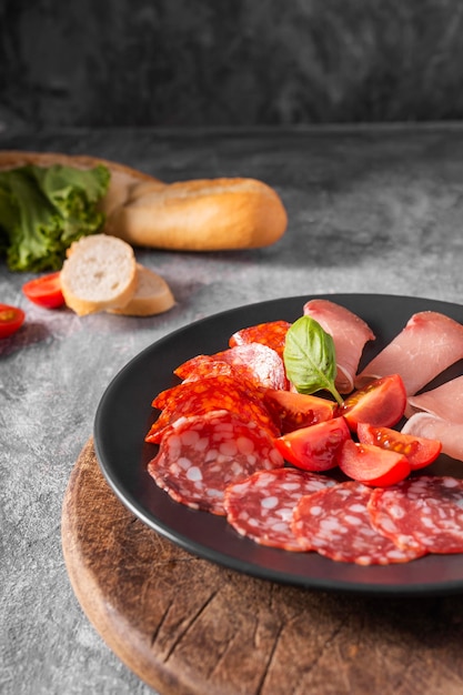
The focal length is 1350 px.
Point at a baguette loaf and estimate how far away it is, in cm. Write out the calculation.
Location: (201, 214)
Edge pixels: (108, 219), (285, 212)
Span in the image = sqrt((285 - 108)**2 + (219 - 212)**2) = 177 px
True span ~ 15.5 cm
Distance = focal length * true span / span in the image = 1350 * 15.5 / 177 = 118.2 cm
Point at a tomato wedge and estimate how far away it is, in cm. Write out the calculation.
Location: (401, 444)
Edge pixels: (356, 430), (438, 455)
Span in the image = sqrt((438 - 356)**2 + (455 - 430)**2) = 86 px
True span ~ 4.8 cm
Distance = focal length * true span / span in the image = 1350 * 4.8 / 86 = 75.3 cm
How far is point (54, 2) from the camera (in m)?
1.581
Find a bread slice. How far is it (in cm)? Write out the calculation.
Location: (98, 274)
Edge pixels: (72, 309), (122, 241)
Span in the image = sqrt((122 - 72)**2 + (309 - 241)**2) = 84 px
True span ~ 6.8 cm
Distance = focal length * true span / span in the image = 1350 * 6.8 / 84 = 109.3 cm
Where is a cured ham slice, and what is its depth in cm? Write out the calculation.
Location: (342, 338)
Edge pixels: (328, 300), (353, 386)
Span in the image = sqrt((353 - 328)**2 + (386 - 300)**2) = 90 px
True span ~ 5.9 cm
Distance = focal length * true span / span in the image = 1350 * 5.9 / 90 = 88.5 cm
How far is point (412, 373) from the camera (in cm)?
85.6
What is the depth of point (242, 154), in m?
1.537
